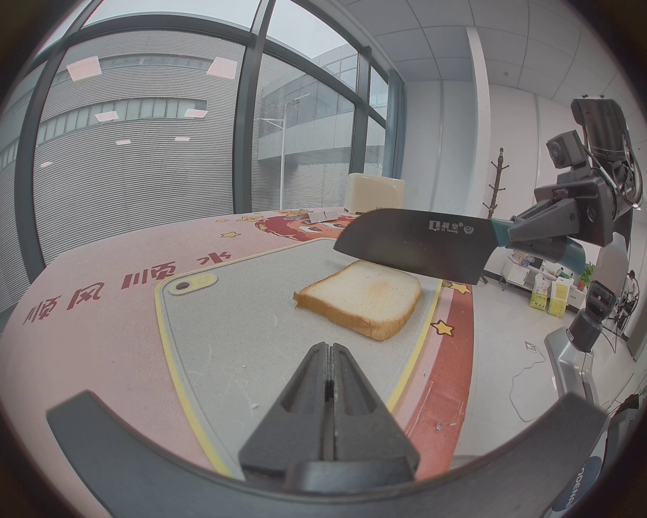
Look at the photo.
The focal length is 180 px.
(1) Give a pixel on a dark knife, and its distance along the optical axis in centimeters. Don't guess: give 'skip' if it isn't shown.
Solution: (418, 243), 15.6 cm
(2) Depth comparison between the spot at pixel (308, 139) and the toasted bread slice: which is farther? Don't guess: give 'skip' if it isn't shown.
Solution: spot at pixel (308, 139)
(3) Estimate the distance between the camera and the spot at pixel (207, 289). (in centimeters)
Solution: 13.6
(4) Find the depth of the spot at pixel (459, 379). (in centimeters)
Solution: 7.2
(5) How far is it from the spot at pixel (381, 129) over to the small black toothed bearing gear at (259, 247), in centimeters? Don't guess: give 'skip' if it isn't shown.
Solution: skip
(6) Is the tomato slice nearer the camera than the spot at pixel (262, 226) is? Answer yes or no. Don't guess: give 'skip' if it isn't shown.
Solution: skip
